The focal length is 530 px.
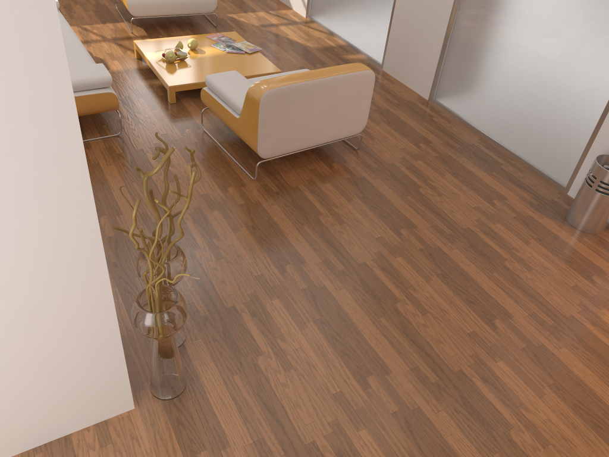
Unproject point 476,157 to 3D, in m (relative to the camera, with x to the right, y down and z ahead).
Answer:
(1.32, -0.54, 4.03)

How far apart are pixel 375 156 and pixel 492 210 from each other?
92cm

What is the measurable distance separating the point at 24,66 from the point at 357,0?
469 centimetres

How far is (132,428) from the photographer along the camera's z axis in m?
2.10

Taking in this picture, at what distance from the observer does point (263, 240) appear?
10.0 feet

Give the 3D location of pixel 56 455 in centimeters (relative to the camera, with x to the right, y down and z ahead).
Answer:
(-93, 85, 198)

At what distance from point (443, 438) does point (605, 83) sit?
2.51 meters

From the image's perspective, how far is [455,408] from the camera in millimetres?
2303

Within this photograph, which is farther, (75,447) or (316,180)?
(316,180)

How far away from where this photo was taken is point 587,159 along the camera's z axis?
11.6 ft

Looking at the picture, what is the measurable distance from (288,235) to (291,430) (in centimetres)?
123

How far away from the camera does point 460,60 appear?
171 inches

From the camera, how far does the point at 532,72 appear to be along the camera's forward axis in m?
3.77

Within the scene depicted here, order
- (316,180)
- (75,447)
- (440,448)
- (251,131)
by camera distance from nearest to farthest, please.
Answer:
1. (75,447)
2. (440,448)
3. (251,131)
4. (316,180)

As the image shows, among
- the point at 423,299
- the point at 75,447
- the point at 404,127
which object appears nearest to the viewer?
the point at 75,447

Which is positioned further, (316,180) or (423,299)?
(316,180)

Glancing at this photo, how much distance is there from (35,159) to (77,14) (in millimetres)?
5029

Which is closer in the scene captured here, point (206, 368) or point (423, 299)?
point (206, 368)

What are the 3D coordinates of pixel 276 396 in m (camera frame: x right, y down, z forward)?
(-0.12, 0.72, 2.27)

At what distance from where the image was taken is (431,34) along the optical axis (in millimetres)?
4511

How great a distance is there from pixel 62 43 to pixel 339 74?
2356 mm

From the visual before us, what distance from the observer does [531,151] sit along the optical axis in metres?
3.94

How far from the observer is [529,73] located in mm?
3794
